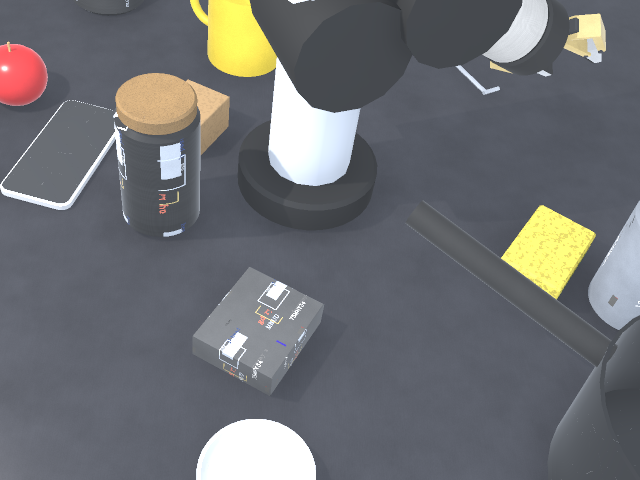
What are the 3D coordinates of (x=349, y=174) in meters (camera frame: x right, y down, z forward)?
(0.028, -0.063, 0.756)

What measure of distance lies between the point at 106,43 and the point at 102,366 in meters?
0.43

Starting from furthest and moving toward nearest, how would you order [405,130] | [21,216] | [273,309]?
[405,130] → [21,216] → [273,309]

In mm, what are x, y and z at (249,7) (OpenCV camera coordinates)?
(-74, -243, 828)

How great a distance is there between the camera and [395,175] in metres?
0.81

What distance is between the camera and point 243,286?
0.66 meters

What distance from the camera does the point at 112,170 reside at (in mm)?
772

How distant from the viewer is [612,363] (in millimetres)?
616

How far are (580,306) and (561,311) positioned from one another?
0.18 meters

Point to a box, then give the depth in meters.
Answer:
(258,330), 0.634 meters

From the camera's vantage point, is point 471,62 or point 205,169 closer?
point 205,169

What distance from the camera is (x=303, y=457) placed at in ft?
1.91

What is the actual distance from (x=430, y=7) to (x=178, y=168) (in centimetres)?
24.1

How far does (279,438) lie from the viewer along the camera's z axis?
593 mm

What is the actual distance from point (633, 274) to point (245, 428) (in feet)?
1.13

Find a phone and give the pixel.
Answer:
[62, 156]

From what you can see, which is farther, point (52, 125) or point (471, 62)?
point (471, 62)

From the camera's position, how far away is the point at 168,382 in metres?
0.62

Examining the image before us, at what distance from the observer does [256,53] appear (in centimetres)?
87.4
